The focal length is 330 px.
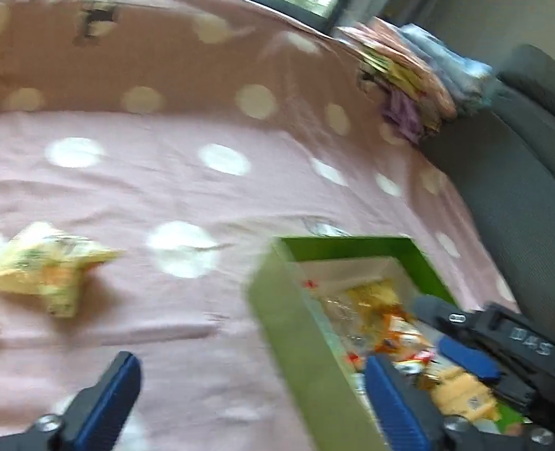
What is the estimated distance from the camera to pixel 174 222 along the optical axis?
324 mm

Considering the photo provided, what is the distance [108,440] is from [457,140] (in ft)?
3.149

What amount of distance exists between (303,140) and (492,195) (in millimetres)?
512

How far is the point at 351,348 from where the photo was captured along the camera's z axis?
0.294 meters

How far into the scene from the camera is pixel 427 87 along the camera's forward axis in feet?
2.283

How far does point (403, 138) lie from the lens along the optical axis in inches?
30.35

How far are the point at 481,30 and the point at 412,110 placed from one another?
0.792 metres

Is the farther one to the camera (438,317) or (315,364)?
(315,364)

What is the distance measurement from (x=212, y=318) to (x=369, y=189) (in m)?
0.453

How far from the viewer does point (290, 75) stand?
0.593 metres

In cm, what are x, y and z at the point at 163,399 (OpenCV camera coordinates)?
(-7.8, 11.9, 19.3)

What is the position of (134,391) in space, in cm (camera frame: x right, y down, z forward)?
(-4.5, 5.2, 8.7)

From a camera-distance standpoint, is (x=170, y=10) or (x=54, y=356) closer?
(x=54, y=356)

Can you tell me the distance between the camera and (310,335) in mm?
218

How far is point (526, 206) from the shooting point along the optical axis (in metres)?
0.657

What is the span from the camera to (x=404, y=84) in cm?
71.7

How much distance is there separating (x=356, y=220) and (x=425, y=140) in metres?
0.511

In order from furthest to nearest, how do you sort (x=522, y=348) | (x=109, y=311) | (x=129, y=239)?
(x=129, y=239) → (x=109, y=311) → (x=522, y=348)

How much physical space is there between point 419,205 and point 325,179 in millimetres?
288

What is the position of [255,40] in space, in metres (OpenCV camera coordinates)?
(-0.036, -0.359, 0.559)

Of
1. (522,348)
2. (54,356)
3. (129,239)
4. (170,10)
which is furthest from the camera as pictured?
(170,10)

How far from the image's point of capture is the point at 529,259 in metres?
0.610

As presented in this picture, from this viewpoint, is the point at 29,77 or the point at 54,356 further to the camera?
the point at 29,77
